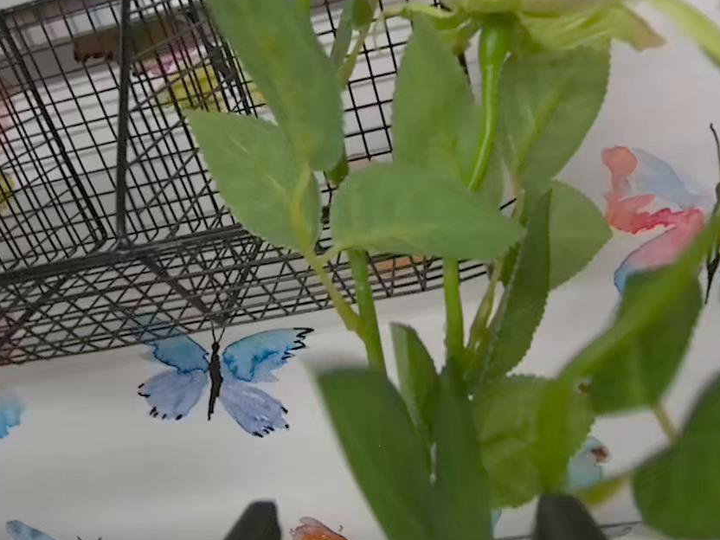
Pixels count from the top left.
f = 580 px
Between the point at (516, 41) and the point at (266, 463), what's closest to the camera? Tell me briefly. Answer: The point at (516, 41).
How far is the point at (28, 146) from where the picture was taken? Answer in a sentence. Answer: The depth is 36.8 centimeters.
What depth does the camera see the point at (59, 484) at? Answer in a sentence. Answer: It's 49.3 centimeters away.
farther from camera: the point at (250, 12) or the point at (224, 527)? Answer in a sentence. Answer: The point at (224, 527) is deeper.
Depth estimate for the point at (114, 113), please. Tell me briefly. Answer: Close to 35.0 centimeters.
